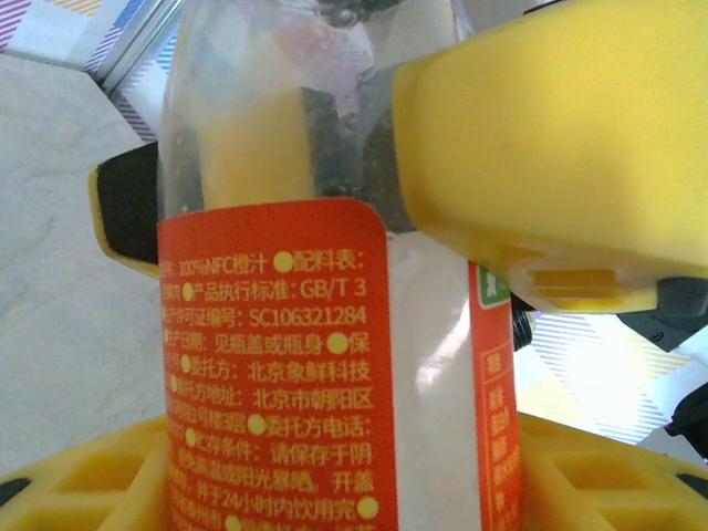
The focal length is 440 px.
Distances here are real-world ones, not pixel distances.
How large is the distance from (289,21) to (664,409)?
0.775 meters

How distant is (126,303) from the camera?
1.465 feet

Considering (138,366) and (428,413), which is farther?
(138,366)

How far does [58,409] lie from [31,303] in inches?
3.89

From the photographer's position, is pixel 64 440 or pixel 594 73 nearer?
pixel 594 73

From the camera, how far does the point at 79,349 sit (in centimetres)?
37.5

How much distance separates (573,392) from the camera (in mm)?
648

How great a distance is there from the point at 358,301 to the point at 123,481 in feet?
0.172

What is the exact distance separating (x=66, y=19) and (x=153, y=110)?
0.170 metres

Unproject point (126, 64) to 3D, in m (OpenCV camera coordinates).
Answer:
(-0.354, -0.324, 0.688)

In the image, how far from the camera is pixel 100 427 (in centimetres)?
34.7

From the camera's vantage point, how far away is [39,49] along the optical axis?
1.913 feet

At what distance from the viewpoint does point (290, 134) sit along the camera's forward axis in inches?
2.01

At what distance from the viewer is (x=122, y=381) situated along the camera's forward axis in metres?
0.388

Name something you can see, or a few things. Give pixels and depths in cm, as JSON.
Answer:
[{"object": "orange label", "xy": [277, 332], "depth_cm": 5.0}]

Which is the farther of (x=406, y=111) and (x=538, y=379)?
(x=538, y=379)

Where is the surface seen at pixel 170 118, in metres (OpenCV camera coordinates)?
(-0.026, -0.022, 0.063)

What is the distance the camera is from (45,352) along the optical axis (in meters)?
0.351
